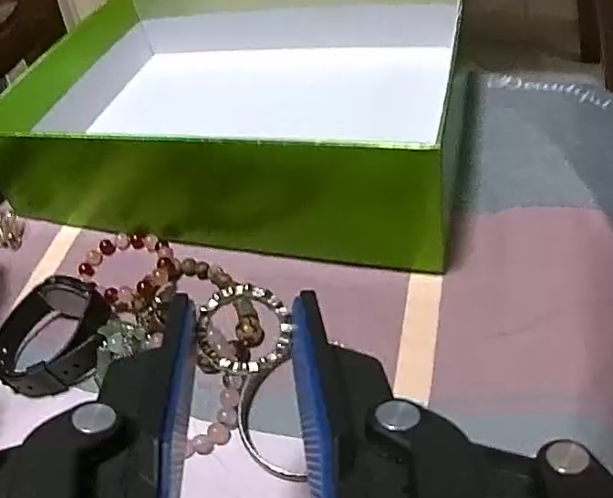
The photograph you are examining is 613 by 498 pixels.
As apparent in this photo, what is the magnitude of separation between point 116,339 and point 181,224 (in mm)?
73

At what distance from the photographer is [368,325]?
245 mm

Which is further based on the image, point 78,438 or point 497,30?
point 497,30

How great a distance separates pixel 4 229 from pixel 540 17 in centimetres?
111.9

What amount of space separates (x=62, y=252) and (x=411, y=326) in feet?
0.666

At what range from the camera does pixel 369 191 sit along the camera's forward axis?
22.8 cm

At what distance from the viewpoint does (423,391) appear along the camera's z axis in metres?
0.219

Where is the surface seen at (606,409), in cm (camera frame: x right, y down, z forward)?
(11.9, 6.6, 19.4)

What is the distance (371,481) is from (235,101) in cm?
34.0

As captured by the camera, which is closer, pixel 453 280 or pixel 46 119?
pixel 453 280

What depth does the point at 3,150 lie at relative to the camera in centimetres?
28.7

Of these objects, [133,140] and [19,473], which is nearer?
[19,473]

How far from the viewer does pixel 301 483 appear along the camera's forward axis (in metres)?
0.201

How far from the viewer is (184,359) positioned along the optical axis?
0.338 ft

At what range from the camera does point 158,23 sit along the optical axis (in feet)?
1.403

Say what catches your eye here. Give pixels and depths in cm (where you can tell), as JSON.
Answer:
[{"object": "silver bangle", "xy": [265, 441]}, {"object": "striped pink cloth", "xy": [530, 288], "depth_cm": 23.7}, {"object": "black band", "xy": [51, 333]}, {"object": "green box", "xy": [219, 187], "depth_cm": 25.2}]

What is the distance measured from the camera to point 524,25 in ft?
3.563

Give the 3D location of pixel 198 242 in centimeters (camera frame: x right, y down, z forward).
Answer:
(-5.7, -0.3, 29.2)
